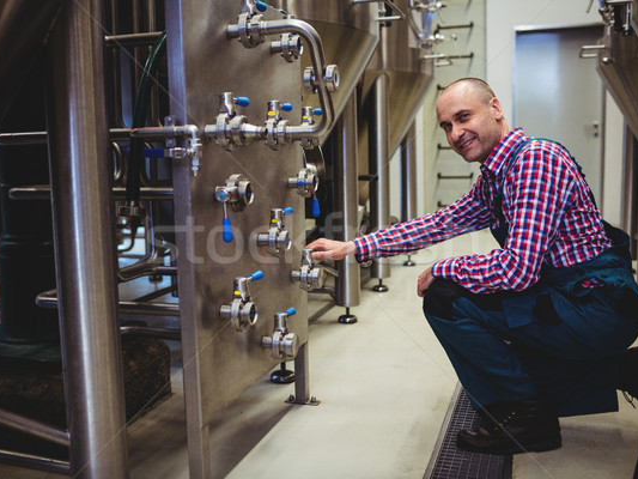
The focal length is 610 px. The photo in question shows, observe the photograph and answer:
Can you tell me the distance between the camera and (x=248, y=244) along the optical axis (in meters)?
1.44

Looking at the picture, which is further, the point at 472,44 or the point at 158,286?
the point at 472,44

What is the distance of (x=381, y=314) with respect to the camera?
289 centimetres

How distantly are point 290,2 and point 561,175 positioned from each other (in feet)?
3.83

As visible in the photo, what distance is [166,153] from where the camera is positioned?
1.18 m

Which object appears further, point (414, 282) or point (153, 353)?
point (414, 282)

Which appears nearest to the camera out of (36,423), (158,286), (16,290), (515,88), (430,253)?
(36,423)

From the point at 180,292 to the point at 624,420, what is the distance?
4.14 ft

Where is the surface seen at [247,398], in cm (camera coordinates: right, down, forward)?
(-22, 49, 192)

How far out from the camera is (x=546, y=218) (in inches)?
54.4

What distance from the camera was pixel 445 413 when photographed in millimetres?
1753

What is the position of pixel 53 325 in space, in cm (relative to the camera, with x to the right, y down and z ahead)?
(-79, 26, 182)

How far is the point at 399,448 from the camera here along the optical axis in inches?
61.2

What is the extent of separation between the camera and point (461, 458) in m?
1.50

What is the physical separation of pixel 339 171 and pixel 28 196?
1.56 meters

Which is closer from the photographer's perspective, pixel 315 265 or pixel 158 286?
pixel 315 265

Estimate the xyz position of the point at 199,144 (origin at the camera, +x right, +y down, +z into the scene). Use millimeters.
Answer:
(-231, -183, 1181)

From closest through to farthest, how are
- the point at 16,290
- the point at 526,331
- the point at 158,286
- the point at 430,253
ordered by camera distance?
the point at 526,331 → the point at 16,290 → the point at 158,286 → the point at 430,253

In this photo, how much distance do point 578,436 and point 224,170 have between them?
3.73 ft

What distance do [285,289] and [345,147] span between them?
4.24 feet

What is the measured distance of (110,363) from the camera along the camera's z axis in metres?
1.16

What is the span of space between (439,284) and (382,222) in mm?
1872

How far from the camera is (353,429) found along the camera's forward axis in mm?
1673
